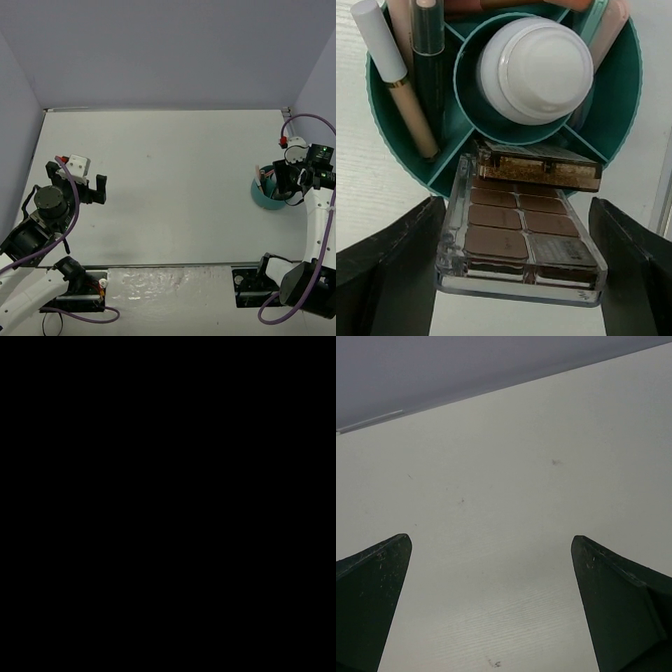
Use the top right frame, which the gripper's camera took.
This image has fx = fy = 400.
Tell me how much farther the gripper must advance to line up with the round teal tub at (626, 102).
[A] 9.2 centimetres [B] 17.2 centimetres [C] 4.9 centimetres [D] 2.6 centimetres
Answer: [A] 9.2 centimetres
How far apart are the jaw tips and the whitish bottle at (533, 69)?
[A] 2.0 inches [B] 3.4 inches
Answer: [A] 2.0 inches
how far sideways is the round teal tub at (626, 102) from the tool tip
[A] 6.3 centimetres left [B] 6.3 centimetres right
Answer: [B] 6.3 centimetres right
